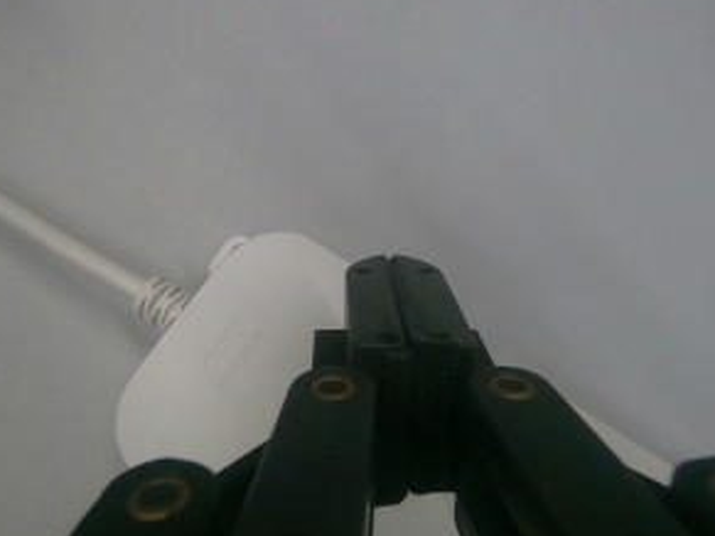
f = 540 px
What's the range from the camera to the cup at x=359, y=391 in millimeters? No cup in this image.
How far is the white plastic power strip at x=219, y=350 from me, looking through this camera in millimeters? 126
